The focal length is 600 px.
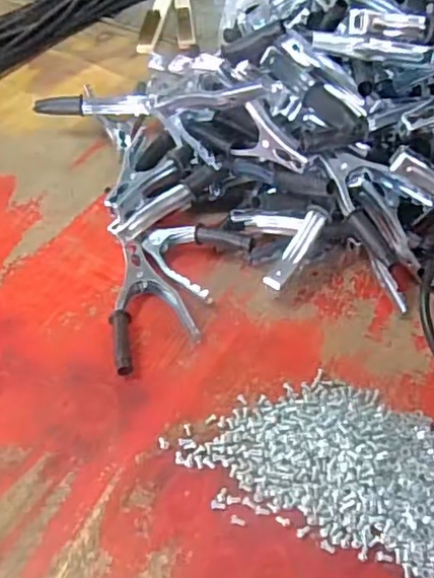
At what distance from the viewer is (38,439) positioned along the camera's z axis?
0.500 metres

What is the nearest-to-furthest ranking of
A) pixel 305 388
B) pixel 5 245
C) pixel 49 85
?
1. pixel 305 388
2. pixel 5 245
3. pixel 49 85

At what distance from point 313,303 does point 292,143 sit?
0.154 m

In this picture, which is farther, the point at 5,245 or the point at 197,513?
the point at 5,245

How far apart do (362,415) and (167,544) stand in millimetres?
188

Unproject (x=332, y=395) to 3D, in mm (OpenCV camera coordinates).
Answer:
(99, 93, 508)

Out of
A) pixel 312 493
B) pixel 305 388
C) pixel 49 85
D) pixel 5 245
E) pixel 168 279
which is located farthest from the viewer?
pixel 49 85

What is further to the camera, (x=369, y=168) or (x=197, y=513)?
(x=369, y=168)

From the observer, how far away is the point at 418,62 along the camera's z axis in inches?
22.94

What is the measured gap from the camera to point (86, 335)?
1.875ft

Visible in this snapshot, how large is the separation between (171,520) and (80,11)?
0.853 meters

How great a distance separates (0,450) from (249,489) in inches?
8.33

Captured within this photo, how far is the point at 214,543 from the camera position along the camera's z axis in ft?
1.431

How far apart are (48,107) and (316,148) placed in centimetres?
37.4

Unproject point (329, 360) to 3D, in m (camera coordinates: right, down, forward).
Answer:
(0.102, 0.066, 0.540)

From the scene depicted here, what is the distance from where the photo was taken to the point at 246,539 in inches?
17.14

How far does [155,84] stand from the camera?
25.66 inches

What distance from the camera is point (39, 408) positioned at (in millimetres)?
519

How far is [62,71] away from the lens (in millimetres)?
908

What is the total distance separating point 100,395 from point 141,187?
224 millimetres

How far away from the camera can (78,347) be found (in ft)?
1.845

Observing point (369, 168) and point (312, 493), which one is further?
point (369, 168)

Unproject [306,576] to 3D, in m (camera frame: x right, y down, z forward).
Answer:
(0.064, 0.207, 0.417)
